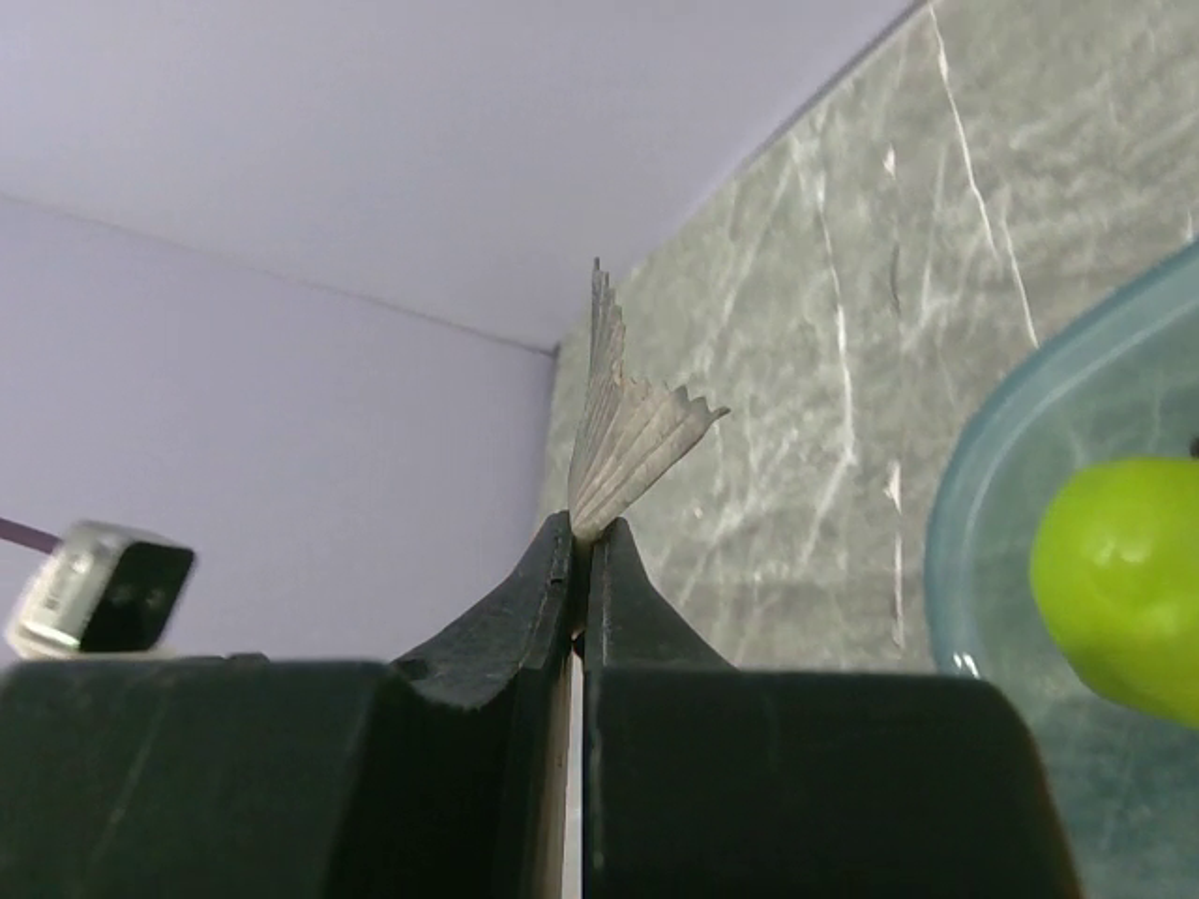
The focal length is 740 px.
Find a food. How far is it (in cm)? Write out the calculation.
Location: (1113, 566)
Opposite edges: (1114, 463), (1114, 699)
Size in the image = 699 - 463 = 236 px
Physical size ≈ 6.4 cm
Distance = focal length * physical size / size in the image = 740 * 6.4 / 236 = 20.1 cm
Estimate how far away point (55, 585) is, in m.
0.253
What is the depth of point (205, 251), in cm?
77.3
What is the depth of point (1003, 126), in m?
0.361
